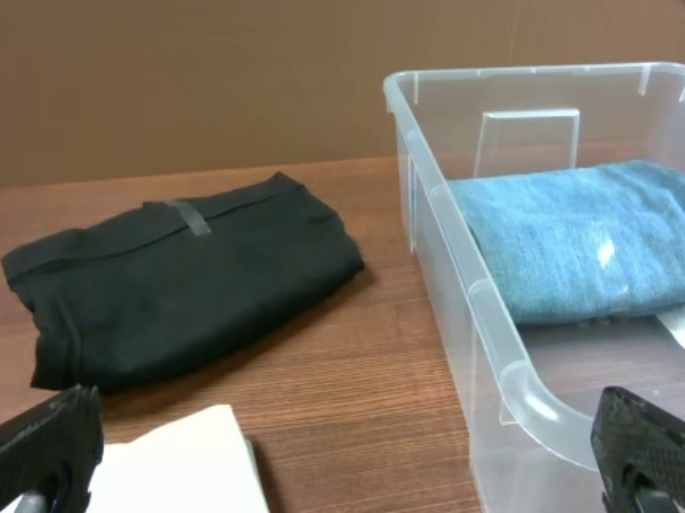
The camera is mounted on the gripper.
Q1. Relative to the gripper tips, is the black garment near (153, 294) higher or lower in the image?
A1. higher

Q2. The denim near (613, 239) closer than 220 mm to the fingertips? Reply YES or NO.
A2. NO

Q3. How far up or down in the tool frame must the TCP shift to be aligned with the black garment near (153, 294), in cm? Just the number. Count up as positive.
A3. -11.7

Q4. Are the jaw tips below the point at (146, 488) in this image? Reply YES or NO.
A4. NO

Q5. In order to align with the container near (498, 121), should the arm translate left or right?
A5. right

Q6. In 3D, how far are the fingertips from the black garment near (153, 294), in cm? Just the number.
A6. 28.2

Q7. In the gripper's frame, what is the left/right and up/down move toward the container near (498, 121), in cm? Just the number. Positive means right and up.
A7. 13.3, -4.2

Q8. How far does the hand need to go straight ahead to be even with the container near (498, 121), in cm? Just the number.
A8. 39.3

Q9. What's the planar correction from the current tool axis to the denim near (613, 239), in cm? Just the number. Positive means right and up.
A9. 17.8, -8.4

